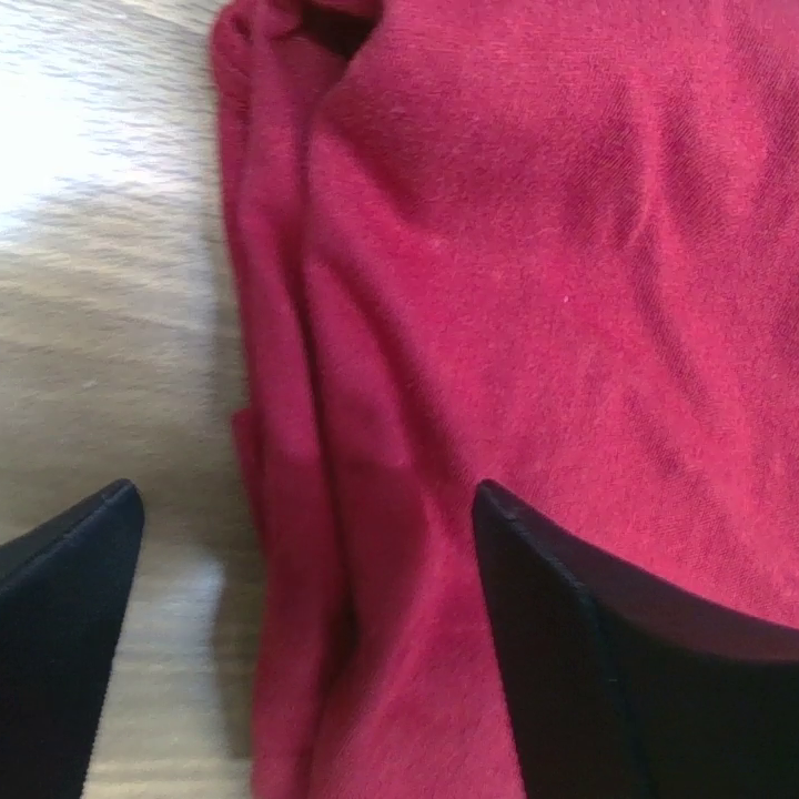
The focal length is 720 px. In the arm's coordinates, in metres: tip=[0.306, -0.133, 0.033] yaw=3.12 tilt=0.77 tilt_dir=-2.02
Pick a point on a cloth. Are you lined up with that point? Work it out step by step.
Cloth: at (303, 516)
Where the gripper would land if lowered vertically: (293, 489)
Gap right in the image ≈ 0.002 m
Gap up in the image ≈ -0.007 m
Image right, in the arm's axes = (cos(yaw), sin(yaw)) = (cos(3.12), sin(3.12)) = (-1.000, 0.022)
Image up, in the arm's axes = (-sin(yaw), cos(yaw)) = (-0.022, -1.000)
Move = gap right × image right + gap up × image up = 0.002 × (-1.000, 0.022) + (-0.007) × (-0.022, -1.000) = (-0.002, 0.007) m
Target = tip + move = (0.306, -0.133) + (-0.002, 0.007) = (0.304, -0.126) m
Length of the move = √((-0.002)² + 0.007²) = 0.007 m
Lined up (within 0.02 m)? 0.007 < 0.02, so yes
